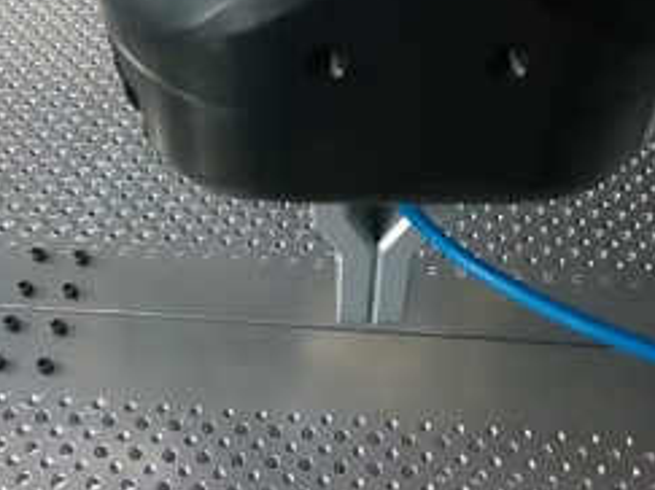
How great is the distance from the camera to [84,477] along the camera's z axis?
1.517ft

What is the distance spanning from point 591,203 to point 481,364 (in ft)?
0.588

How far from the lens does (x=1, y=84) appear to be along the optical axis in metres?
0.696

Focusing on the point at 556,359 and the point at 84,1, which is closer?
the point at 556,359

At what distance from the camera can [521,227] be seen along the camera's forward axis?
60.5 centimetres

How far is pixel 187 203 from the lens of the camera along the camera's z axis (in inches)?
24.04

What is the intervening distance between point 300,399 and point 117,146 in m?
0.274

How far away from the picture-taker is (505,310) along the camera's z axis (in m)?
0.554

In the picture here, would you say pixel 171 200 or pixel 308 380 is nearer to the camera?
pixel 308 380

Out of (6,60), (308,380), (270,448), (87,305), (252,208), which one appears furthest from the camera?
(6,60)

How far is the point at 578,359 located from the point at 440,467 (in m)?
0.124

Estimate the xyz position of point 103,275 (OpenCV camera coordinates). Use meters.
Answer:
(-0.154, 0.021, 0.561)

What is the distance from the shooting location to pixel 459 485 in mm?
468

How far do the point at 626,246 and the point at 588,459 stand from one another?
180 mm

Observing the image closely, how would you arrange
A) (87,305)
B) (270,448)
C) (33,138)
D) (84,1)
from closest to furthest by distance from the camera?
1. (270,448)
2. (87,305)
3. (33,138)
4. (84,1)

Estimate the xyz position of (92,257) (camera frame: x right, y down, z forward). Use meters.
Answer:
(-0.165, 0.009, 0.572)

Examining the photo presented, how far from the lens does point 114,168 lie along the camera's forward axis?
0.633m

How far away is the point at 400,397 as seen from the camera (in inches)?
19.91

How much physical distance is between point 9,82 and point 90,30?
0.094m

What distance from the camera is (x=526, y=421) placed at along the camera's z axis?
49.9cm

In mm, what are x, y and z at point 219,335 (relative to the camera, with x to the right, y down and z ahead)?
(-70, 59, 532)

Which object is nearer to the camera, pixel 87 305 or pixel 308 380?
pixel 308 380
